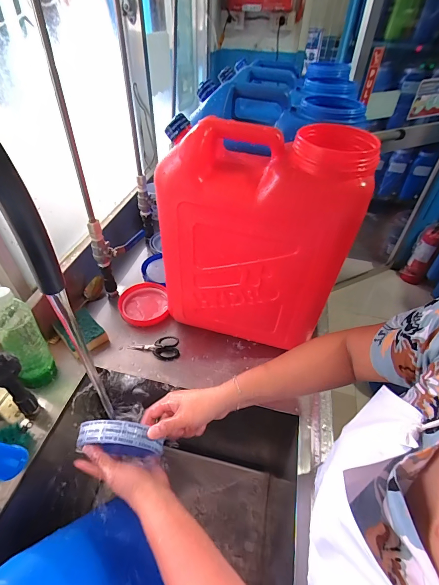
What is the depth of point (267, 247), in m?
0.48
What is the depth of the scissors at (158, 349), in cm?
64.8
